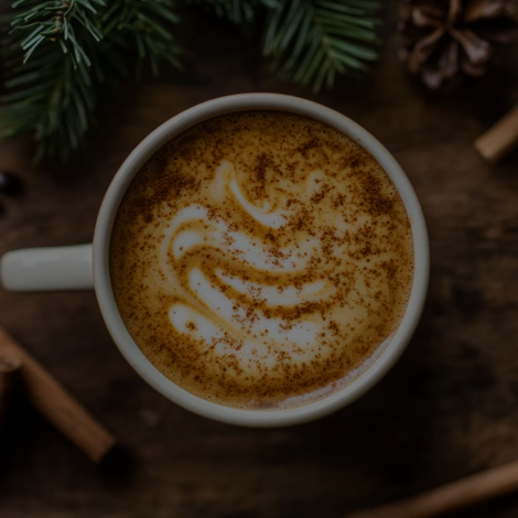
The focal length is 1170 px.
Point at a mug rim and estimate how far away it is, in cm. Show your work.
Location: (129, 342)
Edges: (152, 133), (364, 391)
Size in pixels = sqrt((364 - 152)^2 + (391 - 133)^2) = 334 px
Real size ≈ 8.8 cm
Distance = focal length * real size / size in pixels = 1170 * 8.8 / 334 = 30.8 cm
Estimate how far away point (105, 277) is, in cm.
31.0
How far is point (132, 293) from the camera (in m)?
0.32
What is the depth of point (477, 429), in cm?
35.9
